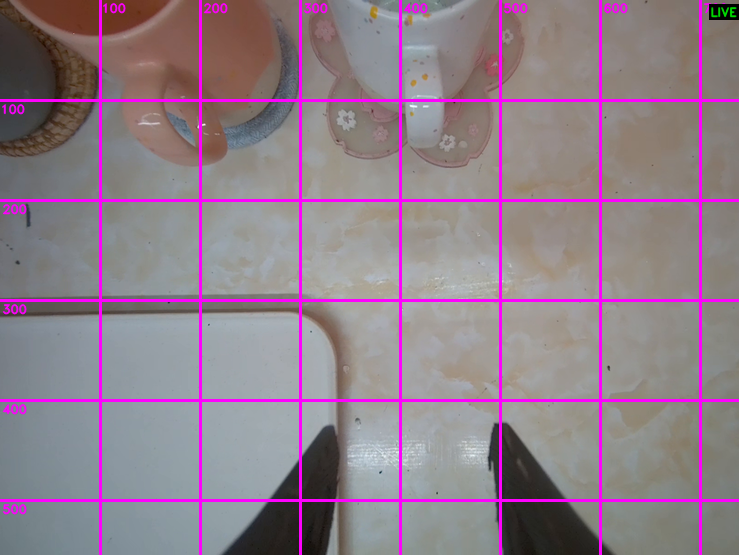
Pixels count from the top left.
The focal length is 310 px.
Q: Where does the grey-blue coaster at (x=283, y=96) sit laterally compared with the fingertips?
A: 4 inches to the left
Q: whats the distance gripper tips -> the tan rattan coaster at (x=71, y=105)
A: 12 inches
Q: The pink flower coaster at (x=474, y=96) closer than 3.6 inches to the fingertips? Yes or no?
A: no
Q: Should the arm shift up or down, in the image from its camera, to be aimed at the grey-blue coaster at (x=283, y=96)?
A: up
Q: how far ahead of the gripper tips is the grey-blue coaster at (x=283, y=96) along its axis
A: 7 inches
